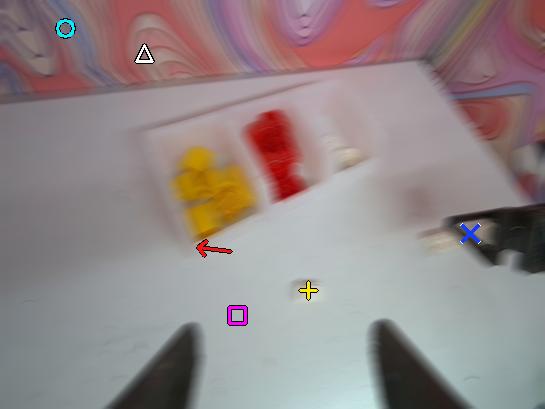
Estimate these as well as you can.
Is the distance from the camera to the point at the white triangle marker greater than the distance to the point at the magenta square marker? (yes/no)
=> Yes
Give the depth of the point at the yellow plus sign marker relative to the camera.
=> Around 35.6 centimeters.
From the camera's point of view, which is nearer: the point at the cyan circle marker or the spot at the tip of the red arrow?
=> The spot at the tip of the red arrow, by the look of it.
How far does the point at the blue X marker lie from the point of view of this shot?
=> It's roughly 34.5 centimeters from the lens.
